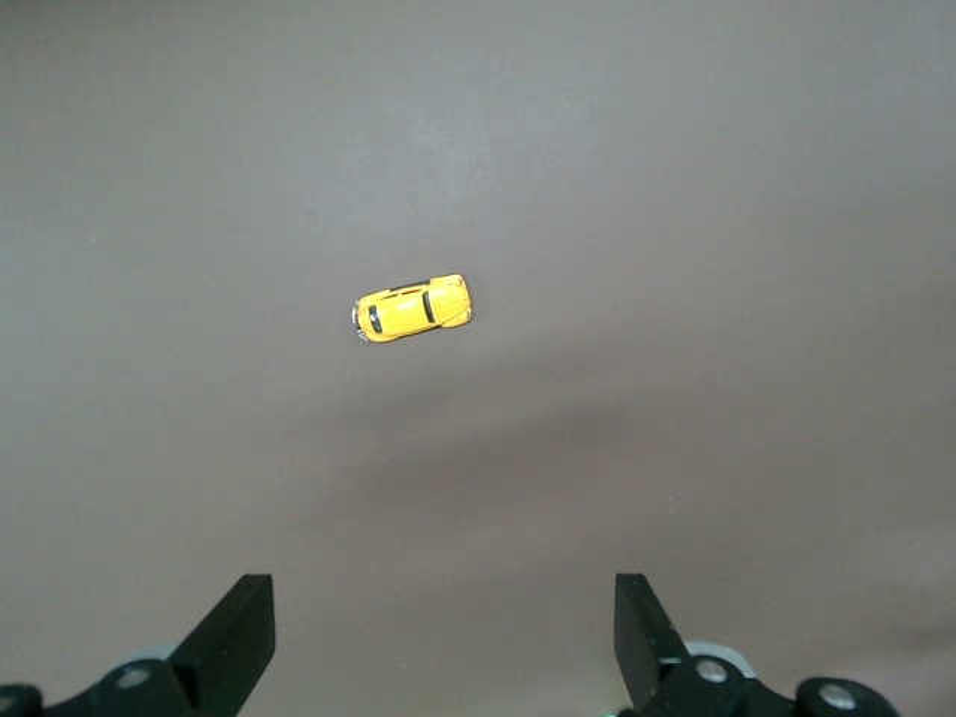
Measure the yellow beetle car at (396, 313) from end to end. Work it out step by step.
Real span ≈ 11.2 cm
Edge pixels: (353, 323), (469, 297)
Span in the image = √((469 − 353)² + (323 − 297)²) = 119 px
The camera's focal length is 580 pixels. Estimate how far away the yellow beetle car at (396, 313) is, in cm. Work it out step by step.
Depth = focal length × real span / span in the image = 580 × 11.2 / 119 = 54.6 cm
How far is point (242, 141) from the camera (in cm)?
51.9
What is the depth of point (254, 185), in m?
0.527
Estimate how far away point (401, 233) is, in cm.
54.0
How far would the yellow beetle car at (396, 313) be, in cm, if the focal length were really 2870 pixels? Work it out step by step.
Depth = focal length × real span / span in the image = 2870 × 11.2 / 119 = 270.1 cm
